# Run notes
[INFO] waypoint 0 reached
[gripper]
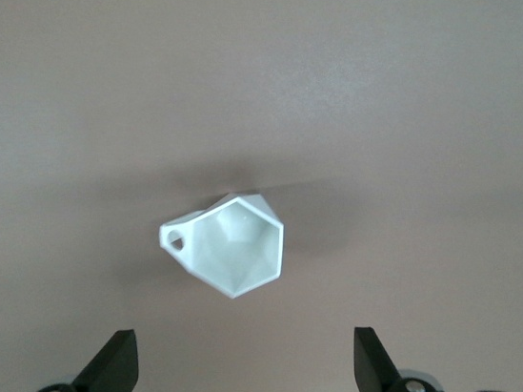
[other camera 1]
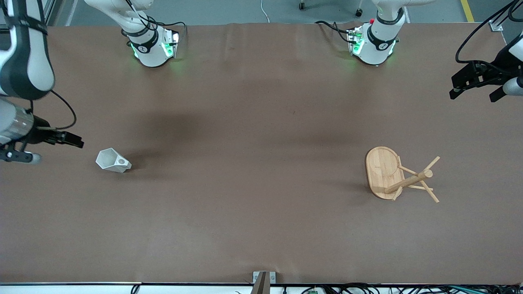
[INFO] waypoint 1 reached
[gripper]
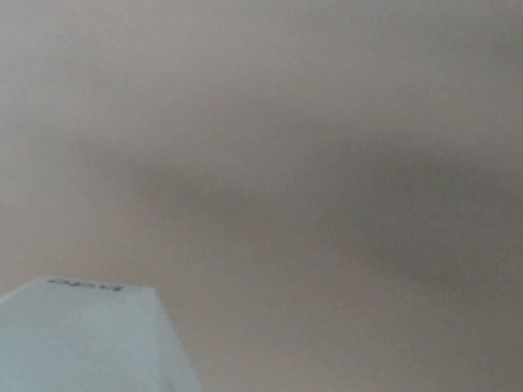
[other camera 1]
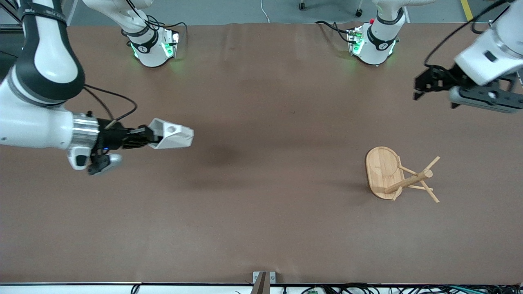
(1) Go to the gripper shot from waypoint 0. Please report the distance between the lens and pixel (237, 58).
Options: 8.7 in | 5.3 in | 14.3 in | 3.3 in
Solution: 14.3 in
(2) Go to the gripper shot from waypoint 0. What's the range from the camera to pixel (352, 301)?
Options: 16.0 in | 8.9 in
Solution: 16.0 in
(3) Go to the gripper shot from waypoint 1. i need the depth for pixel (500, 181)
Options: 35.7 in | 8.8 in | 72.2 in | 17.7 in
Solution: 17.7 in
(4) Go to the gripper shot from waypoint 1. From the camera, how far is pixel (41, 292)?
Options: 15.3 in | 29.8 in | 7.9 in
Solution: 7.9 in
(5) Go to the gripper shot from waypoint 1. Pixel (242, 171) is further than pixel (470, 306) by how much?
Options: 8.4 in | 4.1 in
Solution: 4.1 in
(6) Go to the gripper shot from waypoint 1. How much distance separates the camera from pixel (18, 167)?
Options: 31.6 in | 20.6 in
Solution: 31.6 in
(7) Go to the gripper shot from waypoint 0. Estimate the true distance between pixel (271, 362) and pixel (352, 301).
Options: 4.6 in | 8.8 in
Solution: 4.6 in
